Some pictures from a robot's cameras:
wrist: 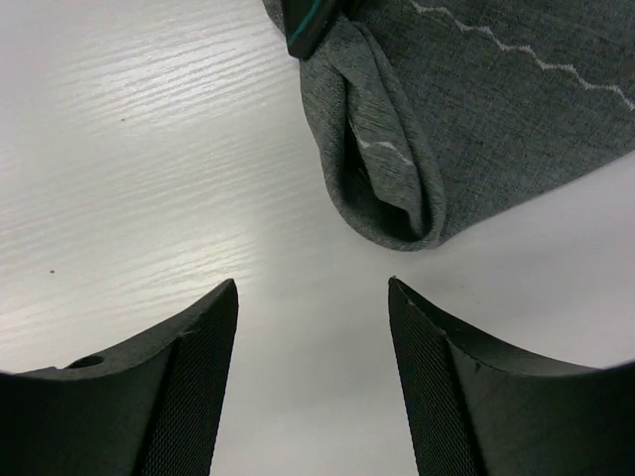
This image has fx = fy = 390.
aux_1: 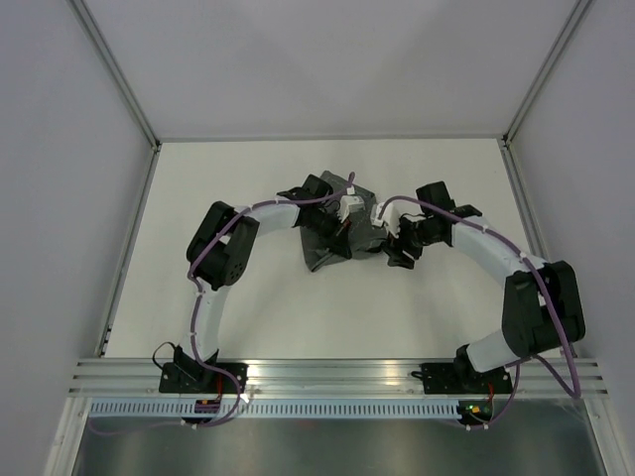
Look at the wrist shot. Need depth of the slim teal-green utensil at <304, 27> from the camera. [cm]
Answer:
17.2 cm
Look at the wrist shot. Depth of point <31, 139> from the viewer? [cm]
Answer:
20.8 cm
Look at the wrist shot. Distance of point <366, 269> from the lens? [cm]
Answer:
22.1 cm
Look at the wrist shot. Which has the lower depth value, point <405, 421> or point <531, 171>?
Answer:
Point <531, 171>
